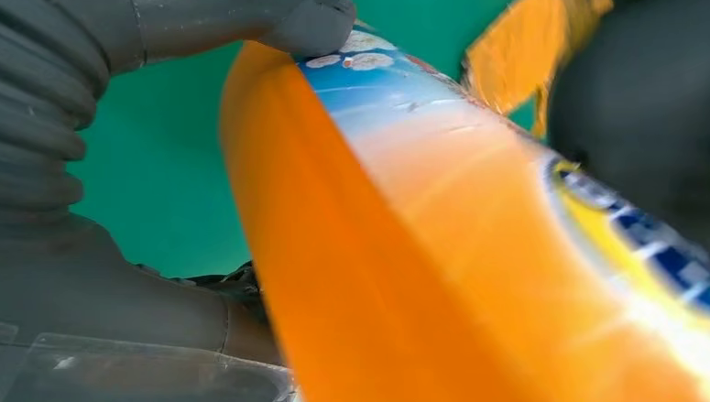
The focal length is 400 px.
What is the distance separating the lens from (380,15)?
0.292 meters

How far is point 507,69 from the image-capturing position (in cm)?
39.6

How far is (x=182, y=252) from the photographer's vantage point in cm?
29.9

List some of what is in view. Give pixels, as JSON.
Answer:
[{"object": "bottle", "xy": [422, 264]}]

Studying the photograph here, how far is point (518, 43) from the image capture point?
1.272 feet

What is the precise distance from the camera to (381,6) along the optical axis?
0.288 meters

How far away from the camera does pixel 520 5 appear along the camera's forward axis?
36.3cm
